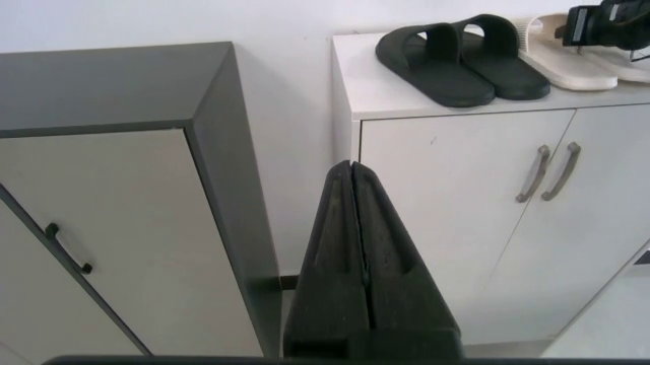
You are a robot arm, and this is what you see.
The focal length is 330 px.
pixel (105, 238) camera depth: 47.6 cm
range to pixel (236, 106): 57.5 cm
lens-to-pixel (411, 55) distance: 44.9 cm
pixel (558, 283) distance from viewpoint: 63.1 cm
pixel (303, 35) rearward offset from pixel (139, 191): 16.5 cm
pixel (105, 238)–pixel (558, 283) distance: 78.1 cm
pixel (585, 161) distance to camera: 43.2 cm
